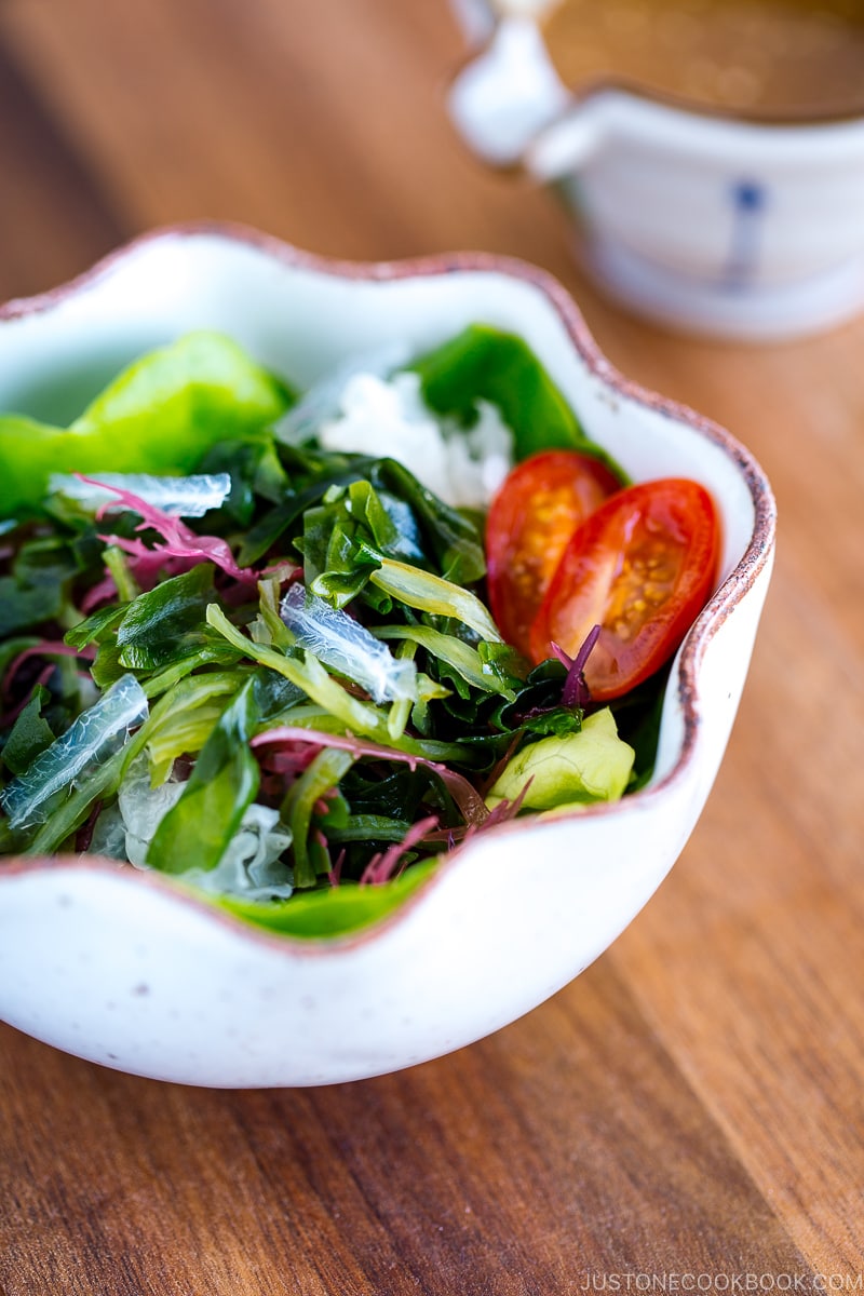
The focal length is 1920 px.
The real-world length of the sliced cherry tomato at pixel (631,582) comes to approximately three centimetres.
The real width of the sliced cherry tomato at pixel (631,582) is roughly two centimetres.
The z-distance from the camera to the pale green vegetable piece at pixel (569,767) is twenty-four centimetres.
